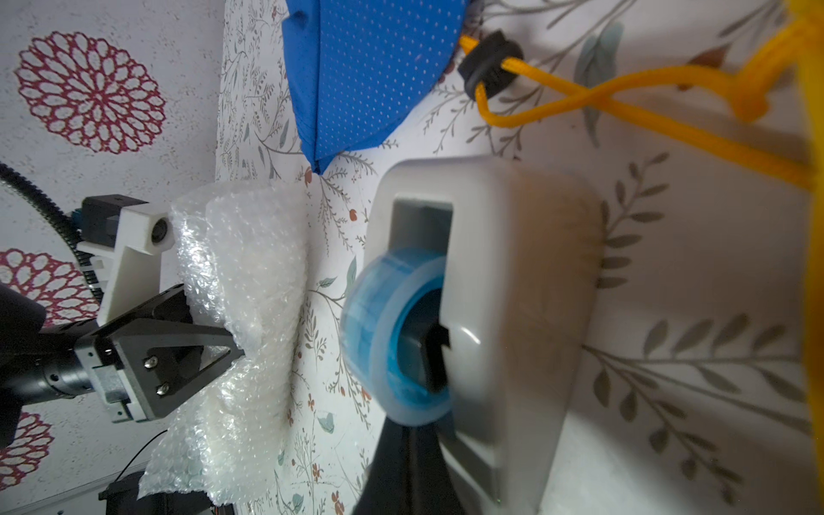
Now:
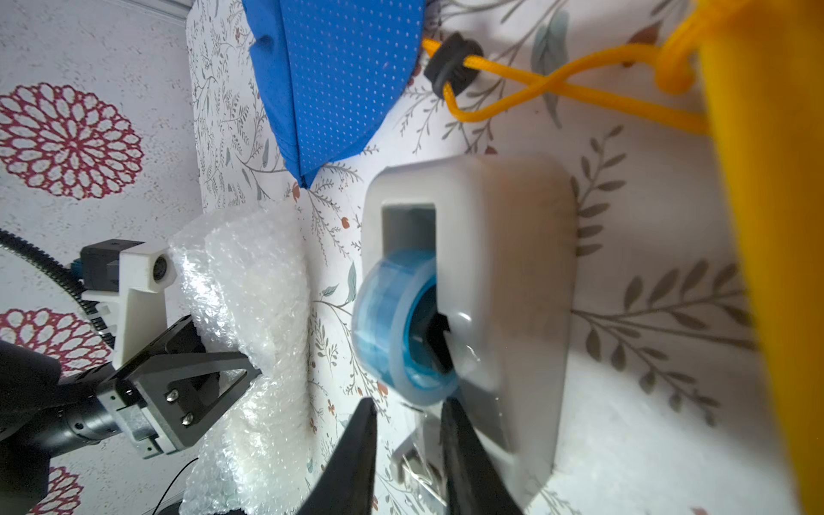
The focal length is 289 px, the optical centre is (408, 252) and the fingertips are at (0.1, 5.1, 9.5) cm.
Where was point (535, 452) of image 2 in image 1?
[520, 492]
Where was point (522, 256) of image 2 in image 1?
[540, 276]
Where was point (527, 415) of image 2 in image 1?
[518, 451]
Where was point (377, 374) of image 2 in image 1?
[361, 376]
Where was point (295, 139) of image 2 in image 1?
[314, 121]
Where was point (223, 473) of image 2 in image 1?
[191, 451]
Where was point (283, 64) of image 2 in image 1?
[313, 42]
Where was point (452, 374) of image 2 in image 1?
[444, 395]
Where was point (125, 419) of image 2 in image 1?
[99, 378]
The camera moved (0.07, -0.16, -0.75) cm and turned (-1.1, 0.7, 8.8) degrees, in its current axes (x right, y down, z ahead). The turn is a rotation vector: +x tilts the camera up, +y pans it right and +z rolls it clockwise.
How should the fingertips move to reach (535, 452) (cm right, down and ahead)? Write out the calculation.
Match in image 1: (520, 492)
Lens distortion: small, but non-square pixels can throw off triangulation
Depth by eye ~ 9.7 cm
Right of the camera ~ 4.3 cm
Down from the camera ~ 6.3 cm
Offset = (right, down, depth) - fingertips = (4.3, 6.3, 9.7) - (0.1, 5.1, 9.5) = (4.2, 1.2, 0.2) cm
If I closed now, would that point be between the fingertips? maybe
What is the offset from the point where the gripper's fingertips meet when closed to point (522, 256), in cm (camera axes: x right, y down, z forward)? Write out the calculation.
Match in image 1: (540, 276)
Lens distortion: small
Without the rotation = (540, 276) rotated by (1.1, -0.7, -8.8) degrees = (537, 250)
Shift in x = 537 - 522 = 15 px
Pixels from centre = 537 - 408 = 129 px
Depth = (focal length * move right - pixels from centre * move ahead) / shift = (289 * 0.07 - 129 * (-0.75)) / 15 = (20.23 - (-96.75)) / 15 = 116.98 / 15 = 7.8 cm
Right of the camera = (x - centre x) * depth / focal length = (522 - 408) * 7.8 / 289 = 3.1 cm
Down from the camera = (y - centre y) * depth / focal length = (256 - 252) * 7.8 / 289 = 0.1 cm
Offset = (right, down, depth) - fingertips = (3.1, 0.1, 7.8) - (0.1, 5.1, 9.5) = (3.0, -5.0, -1.7) cm
If I closed now, would that point be between the fingertips? no
